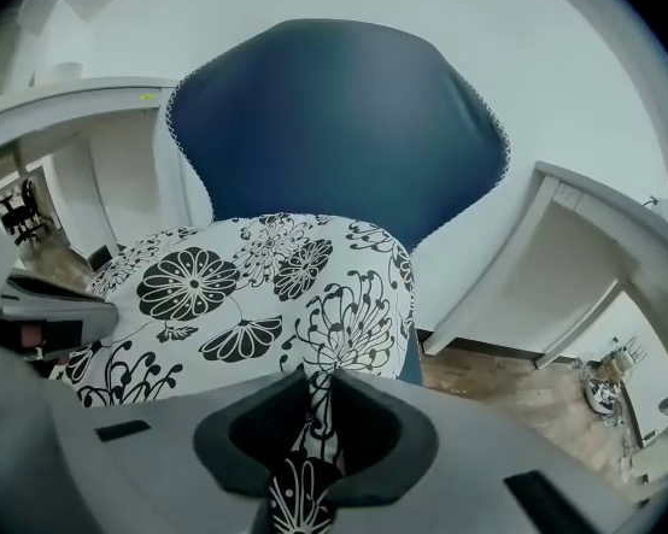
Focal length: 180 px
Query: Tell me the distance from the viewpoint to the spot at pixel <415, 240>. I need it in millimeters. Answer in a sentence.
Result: The camera sees the spot at pixel <415, 240> at a depth of 266 mm.
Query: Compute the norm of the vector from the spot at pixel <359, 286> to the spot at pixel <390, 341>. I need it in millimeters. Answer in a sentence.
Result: Between the spot at pixel <359, 286> and the spot at pixel <390, 341>, the distance is 47 mm.
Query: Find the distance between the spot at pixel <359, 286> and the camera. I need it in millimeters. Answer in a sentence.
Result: From where the picture was taken, the spot at pixel <359, 286> is about 129 mm away.
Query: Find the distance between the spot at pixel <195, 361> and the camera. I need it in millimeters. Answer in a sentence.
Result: Relative to the camera, the spot at pixel <195, 361> sits at a depth of 102 mm.
